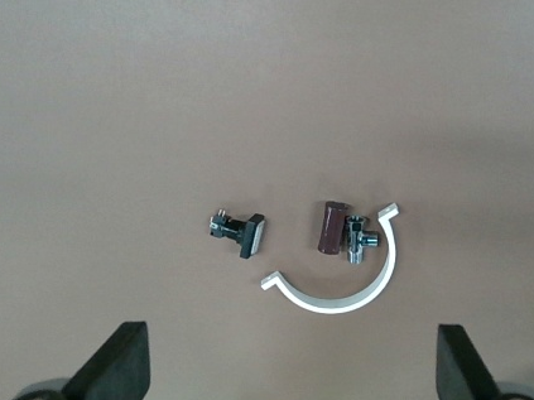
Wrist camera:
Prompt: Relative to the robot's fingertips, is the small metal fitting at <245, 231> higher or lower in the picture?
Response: The small metal fitting at <245, 231> is higher in the picture.

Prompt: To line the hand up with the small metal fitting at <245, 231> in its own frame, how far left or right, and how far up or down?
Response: You'd move 0.085 m left and 0.055 m down.

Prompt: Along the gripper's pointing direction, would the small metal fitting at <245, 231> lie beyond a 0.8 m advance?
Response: Nope.

